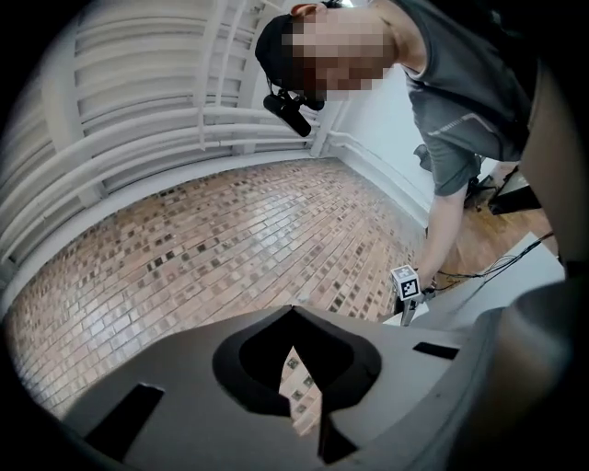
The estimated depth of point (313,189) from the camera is 60 inches.
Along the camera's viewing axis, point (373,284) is 36 inches out.
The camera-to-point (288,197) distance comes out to 50 inches.
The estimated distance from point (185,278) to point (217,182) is 35 inches.
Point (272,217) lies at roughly 41 inches from the camera.
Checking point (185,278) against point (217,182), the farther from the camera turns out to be point (217,182).
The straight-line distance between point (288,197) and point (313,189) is 16 inches.
